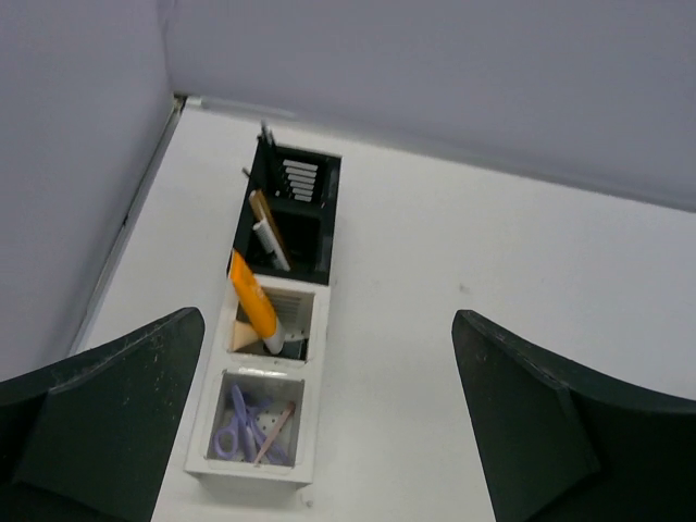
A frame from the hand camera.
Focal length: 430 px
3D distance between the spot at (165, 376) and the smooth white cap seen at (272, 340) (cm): 32
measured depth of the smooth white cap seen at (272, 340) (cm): 43
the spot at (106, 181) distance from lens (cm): 56
